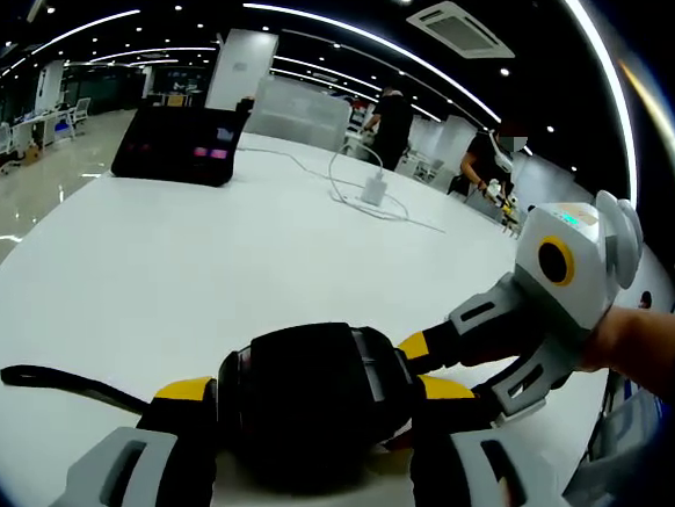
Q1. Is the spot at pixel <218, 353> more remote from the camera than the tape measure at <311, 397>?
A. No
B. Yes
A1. B

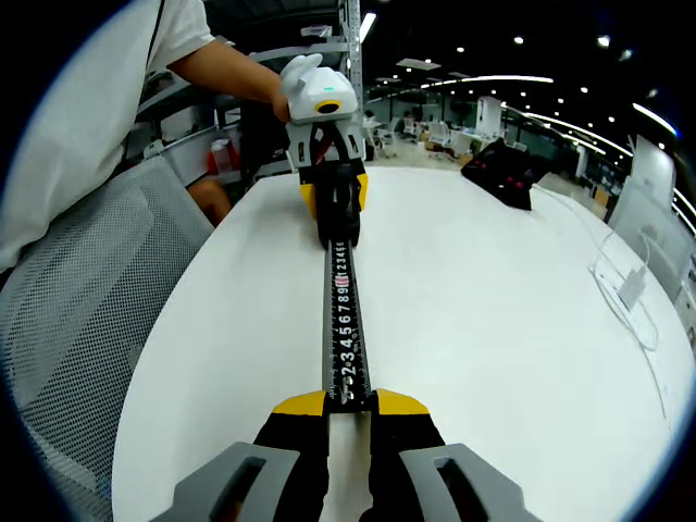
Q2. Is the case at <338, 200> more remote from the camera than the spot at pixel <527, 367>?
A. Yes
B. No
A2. A

